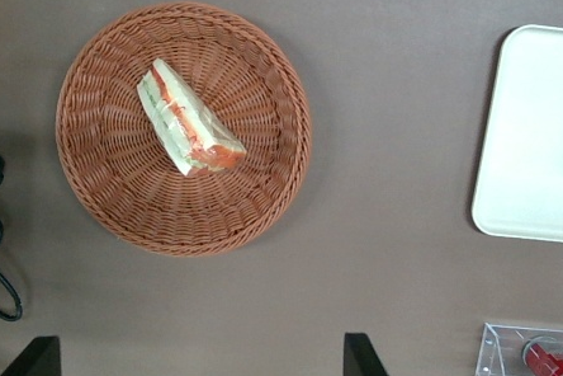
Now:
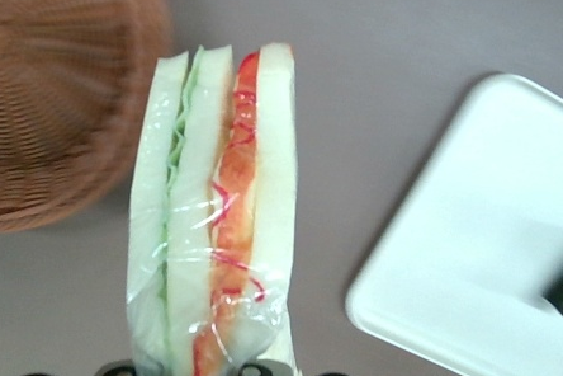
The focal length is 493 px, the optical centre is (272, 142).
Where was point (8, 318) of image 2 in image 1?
[247, 314]
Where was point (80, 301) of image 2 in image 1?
[291, 285]
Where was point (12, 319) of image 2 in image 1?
[250, 314]
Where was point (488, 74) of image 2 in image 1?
[508, 31]
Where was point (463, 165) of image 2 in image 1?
[515, 96]
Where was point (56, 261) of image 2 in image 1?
[267, 262]
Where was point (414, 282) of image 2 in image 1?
[513, 189]
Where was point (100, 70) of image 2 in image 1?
[262, 123]
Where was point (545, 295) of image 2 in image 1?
out of view
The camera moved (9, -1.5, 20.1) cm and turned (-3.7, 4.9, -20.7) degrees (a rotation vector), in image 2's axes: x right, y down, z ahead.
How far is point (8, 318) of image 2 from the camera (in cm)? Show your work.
In image 1: (247, 314)
Lens distortion: small
Corrected for the turn = (247, 314) rotated by (3.7, -4.9, 20.7) degrees = (153, 254)
Parallax in x = 153 - 8 = 145 px
Pixels from centre = 153 - 272 = -119 px
Depth = (focal length × move right - pixels from centre × move ahead) / parallax = (493 × 9 - (-119) × 20.1) / 145 = (4437 - (-2391.9)) / 145 = 6828.9 / 145 = 47.1 cm
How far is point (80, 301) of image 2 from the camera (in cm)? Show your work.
In image 1: (291, 285)
Lens distortion: small
Corrected for the turn = (291, 285) rotated by (3.7, -4.9, 20.7) degrees = (204, 242)
Parallax in x = 204 - 80 = 124 px
Pixels from centre = 204 - 272 = -68 px
Depth = (focal length × move right - pixels from centre × move ahead) / parallax = (493 × 9 - (-68) × 20.1) / 124 = (4437 - (-1366.8)) / 124 = 5803.8 / 124 = 46.8 cm
